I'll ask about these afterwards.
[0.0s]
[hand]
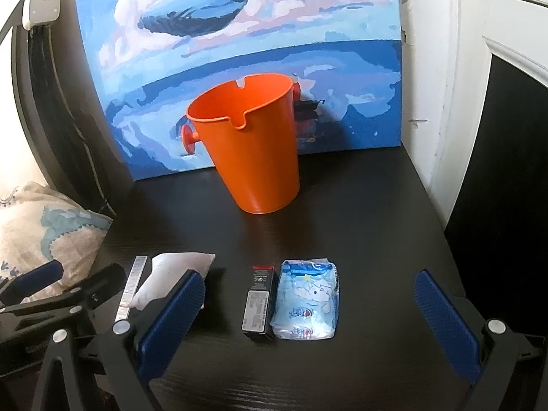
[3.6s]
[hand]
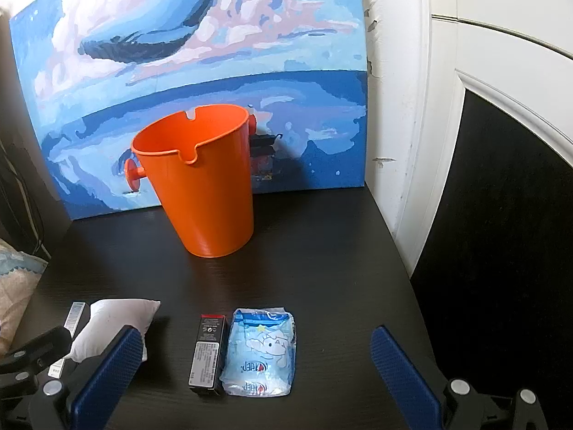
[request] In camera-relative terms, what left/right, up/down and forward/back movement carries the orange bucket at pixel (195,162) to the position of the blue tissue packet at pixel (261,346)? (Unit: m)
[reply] Right: 0.055 m, down: 0.152 m and forward: 0.003 m.
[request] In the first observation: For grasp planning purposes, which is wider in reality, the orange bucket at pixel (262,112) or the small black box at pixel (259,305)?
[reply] The orange bucket.
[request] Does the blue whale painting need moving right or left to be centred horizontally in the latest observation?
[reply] Right.
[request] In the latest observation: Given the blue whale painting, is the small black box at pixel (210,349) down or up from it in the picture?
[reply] Down.
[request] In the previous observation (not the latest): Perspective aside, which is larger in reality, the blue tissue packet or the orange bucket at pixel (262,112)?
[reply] The orange bucket.
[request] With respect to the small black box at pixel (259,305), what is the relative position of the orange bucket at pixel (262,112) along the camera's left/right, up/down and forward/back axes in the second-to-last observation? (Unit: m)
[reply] Right: 0.002 m, up: 0.173 m and forward: 0.006 m.
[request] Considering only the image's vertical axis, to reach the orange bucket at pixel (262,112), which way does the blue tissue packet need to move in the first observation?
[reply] Up.
